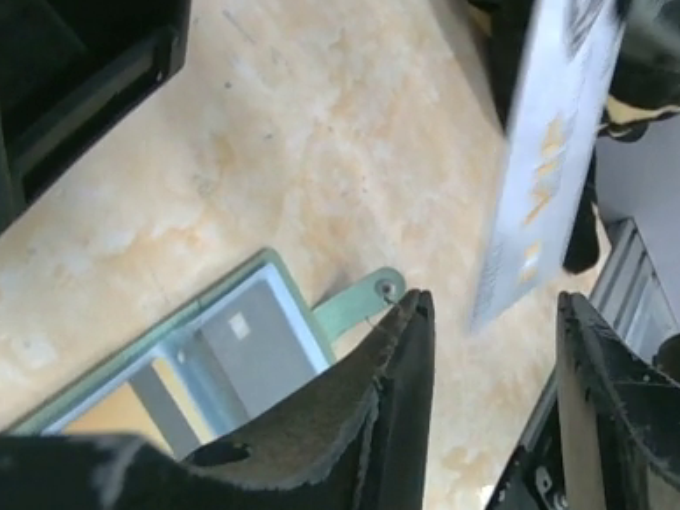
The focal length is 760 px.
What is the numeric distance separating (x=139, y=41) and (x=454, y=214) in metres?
0.283

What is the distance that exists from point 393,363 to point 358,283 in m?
0.316

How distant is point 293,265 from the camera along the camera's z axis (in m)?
0.413

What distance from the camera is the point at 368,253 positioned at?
46.1cm

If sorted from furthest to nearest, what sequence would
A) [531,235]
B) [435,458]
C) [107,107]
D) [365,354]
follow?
[435,458]
[107,107]
[531,235]
[365,354]

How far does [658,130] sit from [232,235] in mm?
564

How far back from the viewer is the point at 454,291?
0.522 meters

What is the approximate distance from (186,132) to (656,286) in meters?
0.635

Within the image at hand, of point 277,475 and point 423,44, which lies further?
point 423,44

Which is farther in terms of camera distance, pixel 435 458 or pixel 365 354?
pixel 435 458

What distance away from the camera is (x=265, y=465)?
0.232 ft

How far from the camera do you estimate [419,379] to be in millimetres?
118

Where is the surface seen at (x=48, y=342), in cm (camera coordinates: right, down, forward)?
(-10.5, 3.2, 30.9)

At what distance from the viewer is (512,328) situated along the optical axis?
56.8 centimetres

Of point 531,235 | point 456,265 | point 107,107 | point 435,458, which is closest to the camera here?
point 531,235

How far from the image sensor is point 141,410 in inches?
12.94

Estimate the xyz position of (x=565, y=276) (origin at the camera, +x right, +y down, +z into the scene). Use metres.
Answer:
(0.202, 0.019, 0.658)

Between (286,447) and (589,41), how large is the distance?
0.124 m

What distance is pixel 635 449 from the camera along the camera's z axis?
0.235 feet

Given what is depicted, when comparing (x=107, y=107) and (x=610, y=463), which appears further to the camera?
(x=107, y=107)

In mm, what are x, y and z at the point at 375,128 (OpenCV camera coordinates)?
(25, -82, 496)

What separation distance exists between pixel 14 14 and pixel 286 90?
14.9cm

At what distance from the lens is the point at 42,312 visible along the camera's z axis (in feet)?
1.017
